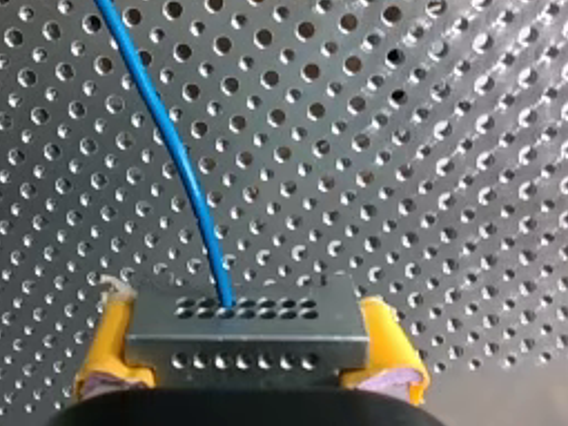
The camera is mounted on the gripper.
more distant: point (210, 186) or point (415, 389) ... Point (210, 186)
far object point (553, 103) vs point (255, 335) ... Point (553, 103)
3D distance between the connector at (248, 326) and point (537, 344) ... 32.9 cm
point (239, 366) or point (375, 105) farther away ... Point (375, 105)
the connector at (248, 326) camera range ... 11.4 cm
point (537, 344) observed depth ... 40.0 cm
